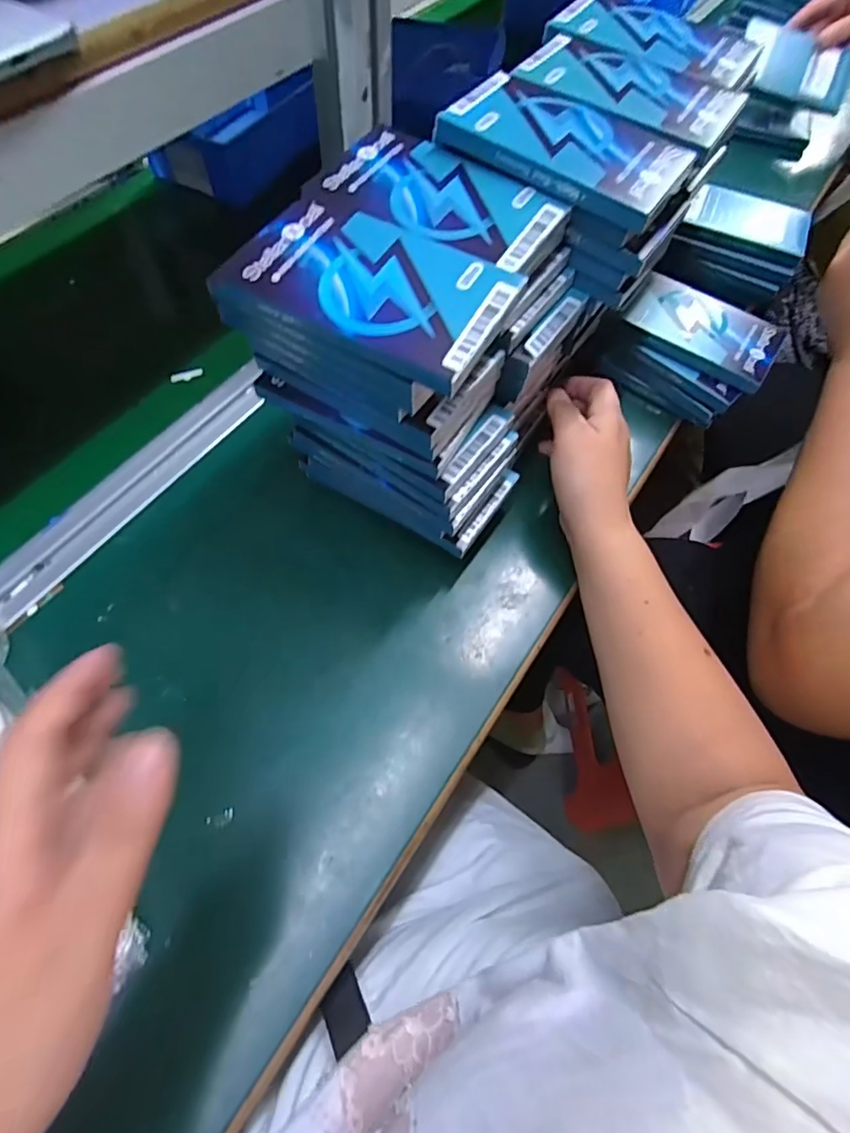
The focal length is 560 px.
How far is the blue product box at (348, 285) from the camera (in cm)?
28.1
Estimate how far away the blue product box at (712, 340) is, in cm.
46.0
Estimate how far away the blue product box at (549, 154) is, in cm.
32.0
